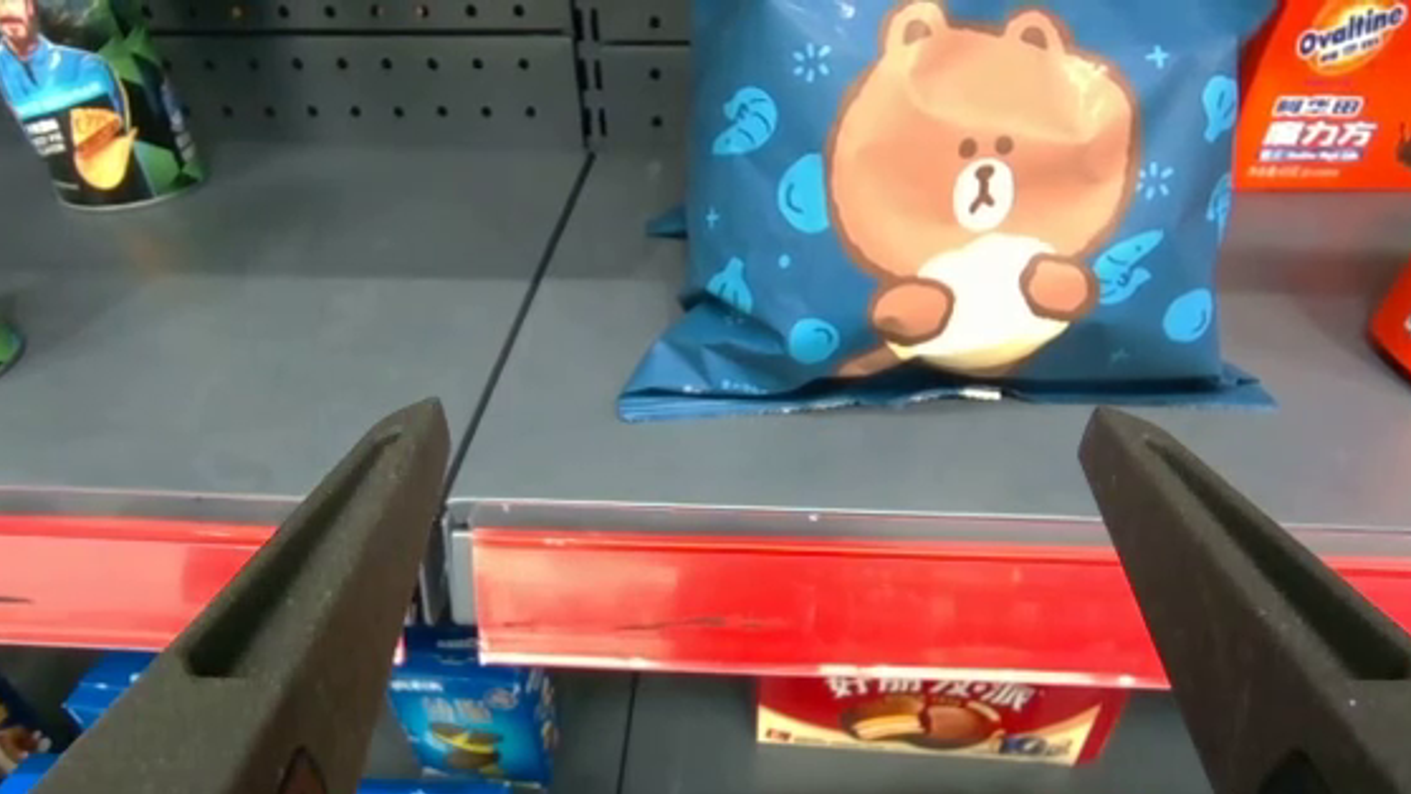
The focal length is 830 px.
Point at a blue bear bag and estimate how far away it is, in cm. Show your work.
Pixel: (969, 206)
Edges: (686, 209), (1230, 209)
Size in the image = 1230 − 686 = 544 px
True size ≈ 16.0 cm
Depth = focal length × true size / size in the image = 830 × 16.0 / 544 = 24.4 cm
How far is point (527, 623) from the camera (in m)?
0.242
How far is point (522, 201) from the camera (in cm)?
40.4
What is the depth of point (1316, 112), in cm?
38.1
